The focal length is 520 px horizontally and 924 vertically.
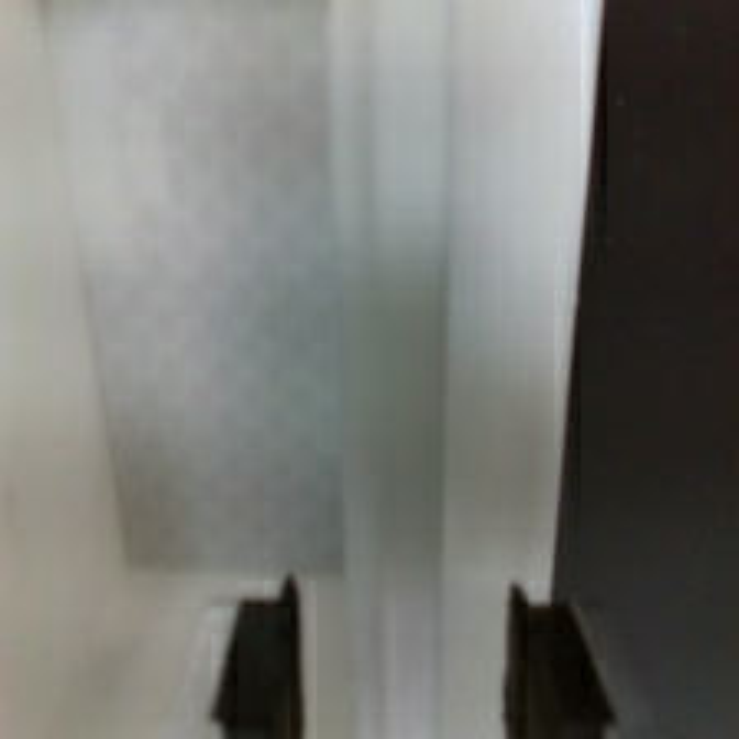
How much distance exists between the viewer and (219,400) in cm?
10.9

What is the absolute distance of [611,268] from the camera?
3.96 inches

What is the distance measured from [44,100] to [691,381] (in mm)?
126

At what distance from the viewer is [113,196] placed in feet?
0.29

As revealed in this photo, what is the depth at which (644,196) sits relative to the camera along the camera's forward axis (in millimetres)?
101

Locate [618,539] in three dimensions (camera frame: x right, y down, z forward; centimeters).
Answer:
(5.5, 2.2, 11.8)

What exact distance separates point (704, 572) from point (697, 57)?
0.220ft

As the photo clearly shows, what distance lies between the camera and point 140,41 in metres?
0.09

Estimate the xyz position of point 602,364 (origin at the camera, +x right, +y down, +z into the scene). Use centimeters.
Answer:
(4.6, 0.0, 10.6)

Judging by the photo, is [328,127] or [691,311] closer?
[328,127]

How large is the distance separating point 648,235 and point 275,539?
8.1 cm

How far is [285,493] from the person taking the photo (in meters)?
0.11

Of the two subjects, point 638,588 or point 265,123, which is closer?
point 265,123

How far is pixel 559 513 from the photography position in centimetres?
9.9

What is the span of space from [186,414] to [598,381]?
0.08 meters

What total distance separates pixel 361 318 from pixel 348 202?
1.2 centimetres

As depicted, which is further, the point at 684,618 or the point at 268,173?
the point at 684,618

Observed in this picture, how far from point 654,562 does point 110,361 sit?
0.392 feet

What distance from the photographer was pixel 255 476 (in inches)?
4.34

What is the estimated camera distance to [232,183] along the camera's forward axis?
0.10 meters

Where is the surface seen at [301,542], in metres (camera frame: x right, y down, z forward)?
(-0.014, 0.020, 0.104)
